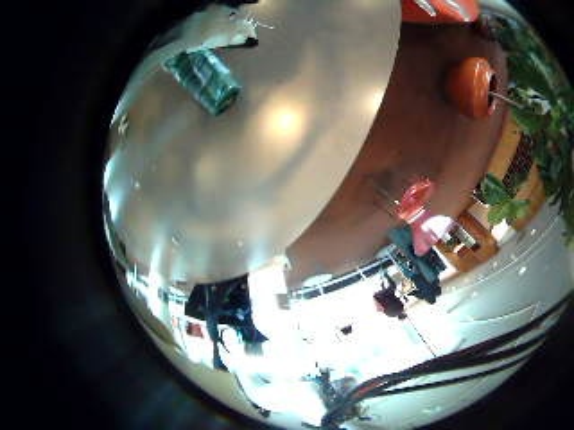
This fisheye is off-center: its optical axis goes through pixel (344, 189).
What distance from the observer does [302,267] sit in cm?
188.8

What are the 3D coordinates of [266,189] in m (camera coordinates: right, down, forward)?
(-0.093, 0.000, 0.148)

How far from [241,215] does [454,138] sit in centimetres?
238.4

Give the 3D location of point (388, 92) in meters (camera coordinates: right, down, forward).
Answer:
(0.341, -0.745, 0.862)

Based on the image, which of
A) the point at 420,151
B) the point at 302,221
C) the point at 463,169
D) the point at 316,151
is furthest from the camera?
the point at 463,169

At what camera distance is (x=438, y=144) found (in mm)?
1457

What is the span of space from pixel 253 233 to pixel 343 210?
1277 mm

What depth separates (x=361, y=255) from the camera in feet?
8.083

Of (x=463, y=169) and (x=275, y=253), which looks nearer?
(x=275, y=253)

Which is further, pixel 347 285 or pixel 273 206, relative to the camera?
pixel 347 285

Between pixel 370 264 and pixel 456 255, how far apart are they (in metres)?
5.475

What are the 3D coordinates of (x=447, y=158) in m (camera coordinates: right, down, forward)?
(1.619, -0.481, 1.749)

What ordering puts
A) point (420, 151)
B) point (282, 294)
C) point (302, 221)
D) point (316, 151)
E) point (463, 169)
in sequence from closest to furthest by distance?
point (316, 151) < point (302, 221) < point (282, 294) < point (420, 151) < point (463, 169)

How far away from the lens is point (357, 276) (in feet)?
9.373

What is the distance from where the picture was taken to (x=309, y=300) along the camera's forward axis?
7.910ft

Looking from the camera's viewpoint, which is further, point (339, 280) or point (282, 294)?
point (339, 280)

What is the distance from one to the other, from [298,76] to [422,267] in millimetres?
2443

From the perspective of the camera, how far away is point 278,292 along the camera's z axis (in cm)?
24.1

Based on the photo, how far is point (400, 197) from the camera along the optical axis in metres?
1.780

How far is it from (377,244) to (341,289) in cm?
146.8

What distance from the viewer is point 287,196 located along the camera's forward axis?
6.56 inches

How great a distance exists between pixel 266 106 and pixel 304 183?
0.319 ft

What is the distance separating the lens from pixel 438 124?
1255mm
